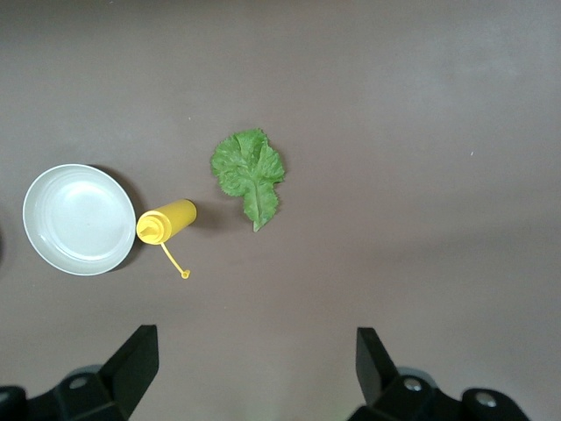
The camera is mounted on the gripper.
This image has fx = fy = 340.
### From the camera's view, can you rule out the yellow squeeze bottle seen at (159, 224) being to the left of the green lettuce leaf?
no

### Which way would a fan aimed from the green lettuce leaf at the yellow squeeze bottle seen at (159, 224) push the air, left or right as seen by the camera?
left

